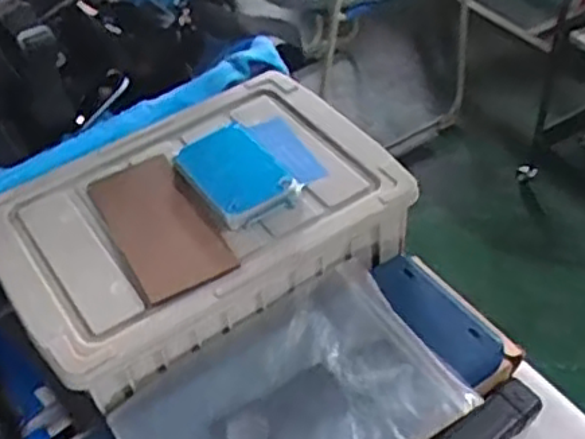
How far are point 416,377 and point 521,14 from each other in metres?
2.260

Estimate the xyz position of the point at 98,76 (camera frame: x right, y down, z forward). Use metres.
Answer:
(-0.194, -0.143, 0.780)

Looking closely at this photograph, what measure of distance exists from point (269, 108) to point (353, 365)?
25.3cm

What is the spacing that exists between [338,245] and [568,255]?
134.5 centimetres

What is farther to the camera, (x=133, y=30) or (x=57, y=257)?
(x=133, y=30)

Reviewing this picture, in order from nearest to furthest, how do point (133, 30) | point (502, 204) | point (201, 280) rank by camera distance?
1. point (201, 280)
2. point (133, 30)
3. point (502, 204)

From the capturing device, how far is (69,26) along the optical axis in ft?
2.483

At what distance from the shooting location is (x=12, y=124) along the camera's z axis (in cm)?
71.3

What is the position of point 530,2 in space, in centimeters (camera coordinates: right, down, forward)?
(76.8, -70.1, 252.8)

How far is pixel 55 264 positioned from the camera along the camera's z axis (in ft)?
1.898

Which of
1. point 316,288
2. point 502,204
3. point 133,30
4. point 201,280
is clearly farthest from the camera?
point 502,204

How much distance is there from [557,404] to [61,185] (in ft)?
1.422

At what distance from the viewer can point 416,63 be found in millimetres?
2167

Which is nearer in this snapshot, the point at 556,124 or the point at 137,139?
the point at 137,139

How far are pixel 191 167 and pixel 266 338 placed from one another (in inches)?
6.11

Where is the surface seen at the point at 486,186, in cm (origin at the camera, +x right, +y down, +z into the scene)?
(45.8, -7.8, 185.0)

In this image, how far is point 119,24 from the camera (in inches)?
30.77

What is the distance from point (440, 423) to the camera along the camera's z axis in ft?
1.717

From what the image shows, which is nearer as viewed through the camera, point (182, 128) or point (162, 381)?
point (162, 381)

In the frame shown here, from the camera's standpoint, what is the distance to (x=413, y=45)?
2160 mm

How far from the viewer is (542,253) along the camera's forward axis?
1811mm

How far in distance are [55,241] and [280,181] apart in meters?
0.178

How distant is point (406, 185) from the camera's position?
608mm
